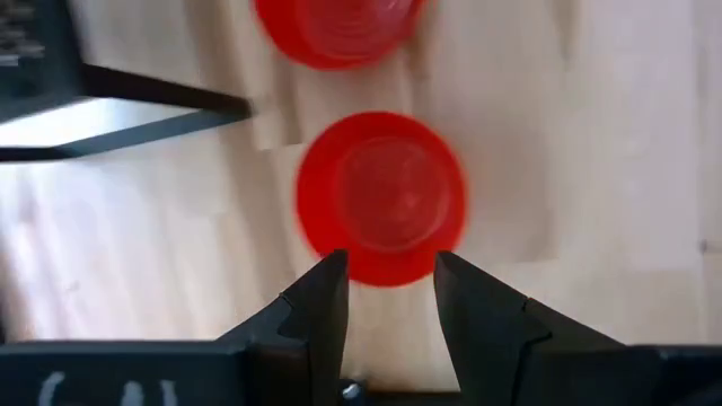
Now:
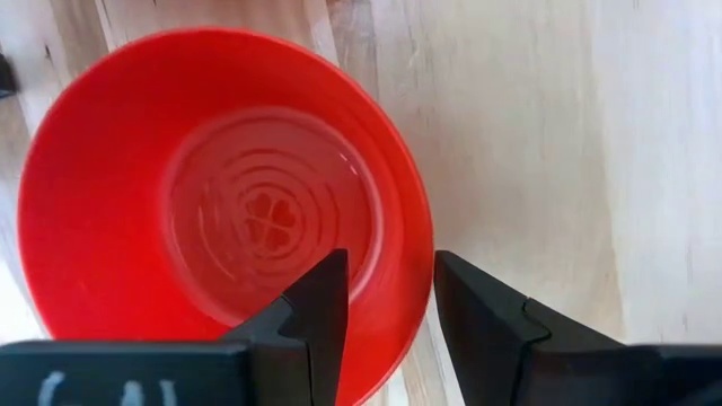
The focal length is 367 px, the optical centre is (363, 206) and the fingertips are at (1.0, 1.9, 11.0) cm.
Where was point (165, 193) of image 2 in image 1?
[335, 180]
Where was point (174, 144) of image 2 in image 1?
[339, 158]
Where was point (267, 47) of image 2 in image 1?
[386, 113]
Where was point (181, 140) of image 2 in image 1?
[343, 156]
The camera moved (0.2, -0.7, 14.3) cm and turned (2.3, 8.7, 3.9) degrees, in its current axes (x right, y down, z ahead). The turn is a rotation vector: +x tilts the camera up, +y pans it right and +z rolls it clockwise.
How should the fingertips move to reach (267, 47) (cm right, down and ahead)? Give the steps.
In image 1: (386, 113)
Lens distortion: small
Corrected for the turn = (386, 113) rotated by (-2.3, -8.7, -3.9) degrees = (324, 129)
Disparity in y = 129 - 47 = 82 px
Pixels from centre = 129 - 206 = -77 px
Depth = (focal length * move down - pixels from centre * move ahead) / disparity = (367 * (-0.7) - (-77) * 14.3) / 82 = (-256.9 - (-1101.1)) / 82 = 844.2 / 82 = 10.3 cm
Right of the camera = (x - centre x) * depth / focal length = (267 - 363) * 10.3 / 367 = -2.7 cm
Down from the camera = (y - centre y) * depth / focal length = (47 - 206) * 10.3 / 367 = -4.5 cm
Offset = (right, down, depth) - fingertips = (-2.7, -4.5, 10.3) - (1.0, 1.9, 11.0) = (-3.7, -6.4, -0.7) cm
Would closing now pinch that exact spot? no
